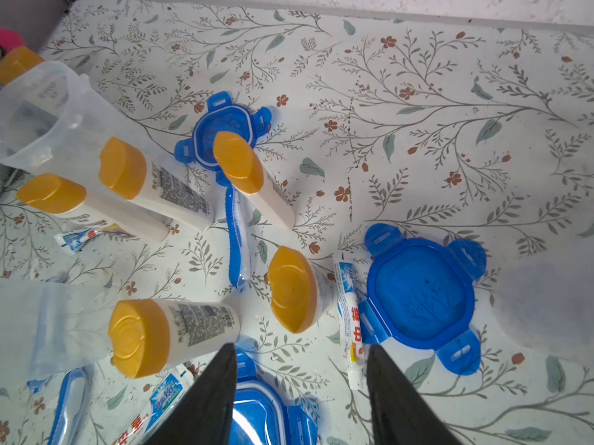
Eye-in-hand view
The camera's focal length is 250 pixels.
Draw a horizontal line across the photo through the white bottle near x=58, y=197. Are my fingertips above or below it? below
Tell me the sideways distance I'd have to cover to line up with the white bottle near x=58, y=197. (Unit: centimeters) 18.3 cm left
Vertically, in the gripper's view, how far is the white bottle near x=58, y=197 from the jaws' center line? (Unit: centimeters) 1.8 cm up
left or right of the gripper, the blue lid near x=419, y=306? right
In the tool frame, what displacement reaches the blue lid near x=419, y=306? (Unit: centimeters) 10.1 cm right; 7.3 cm down; 10.0 cm forward
